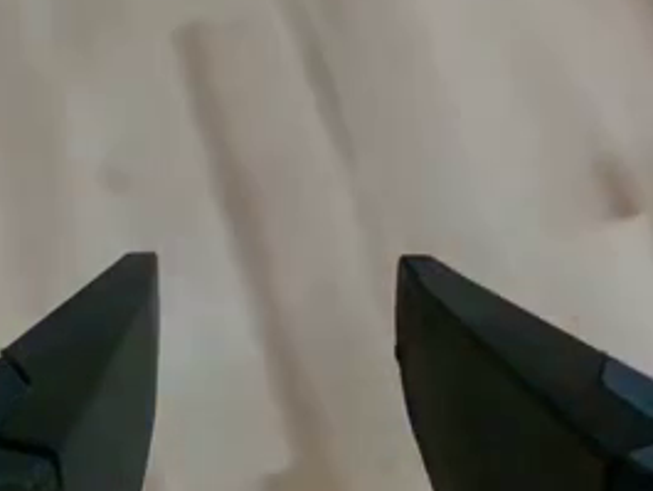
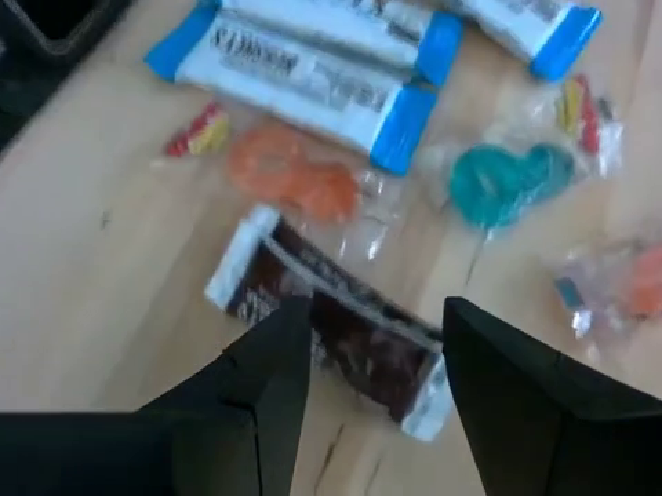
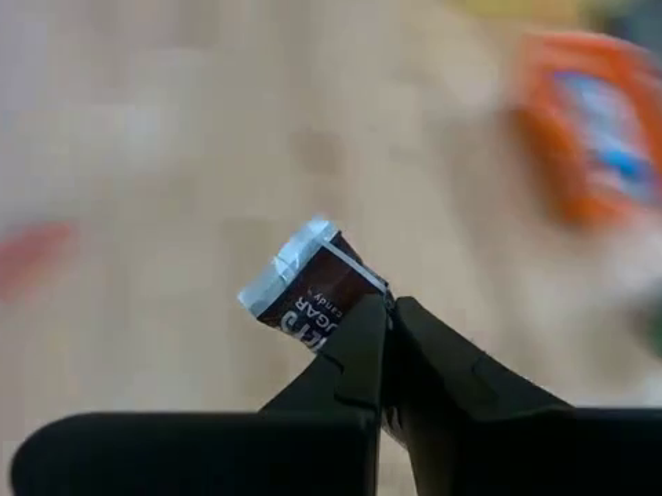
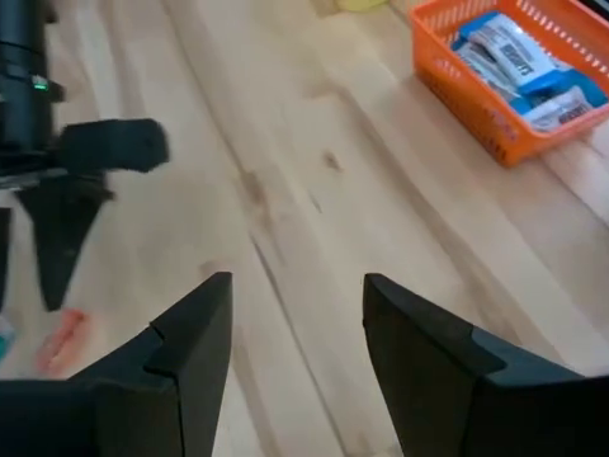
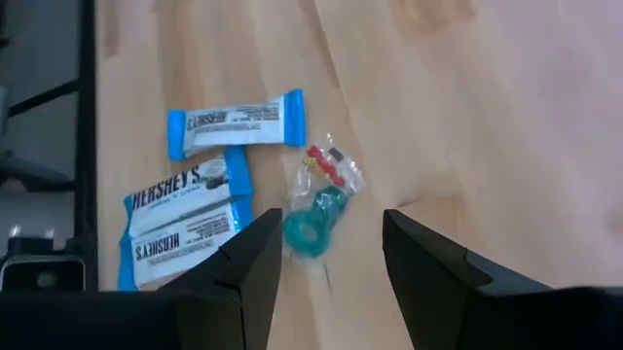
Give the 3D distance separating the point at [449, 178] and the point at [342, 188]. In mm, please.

56mm

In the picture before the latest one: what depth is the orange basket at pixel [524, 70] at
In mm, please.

328mm

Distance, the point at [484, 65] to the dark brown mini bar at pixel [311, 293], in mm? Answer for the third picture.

350mm

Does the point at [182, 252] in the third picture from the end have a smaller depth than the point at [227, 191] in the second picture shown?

no

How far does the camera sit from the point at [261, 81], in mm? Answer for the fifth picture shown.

212mm

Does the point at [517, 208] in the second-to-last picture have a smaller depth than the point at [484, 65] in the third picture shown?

yes

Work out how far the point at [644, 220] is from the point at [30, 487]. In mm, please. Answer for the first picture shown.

256mm

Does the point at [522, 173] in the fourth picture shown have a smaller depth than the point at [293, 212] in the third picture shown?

no

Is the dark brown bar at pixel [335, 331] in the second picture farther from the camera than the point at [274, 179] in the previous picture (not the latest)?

no

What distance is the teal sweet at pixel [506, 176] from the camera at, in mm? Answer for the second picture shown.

136mm

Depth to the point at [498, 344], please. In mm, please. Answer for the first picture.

84mm

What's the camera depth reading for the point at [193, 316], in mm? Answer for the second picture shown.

129mm

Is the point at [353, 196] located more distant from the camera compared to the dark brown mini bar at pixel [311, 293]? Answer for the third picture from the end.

yes

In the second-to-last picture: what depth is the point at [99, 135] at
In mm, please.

205mm

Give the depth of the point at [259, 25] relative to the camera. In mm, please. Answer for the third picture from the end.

327mm

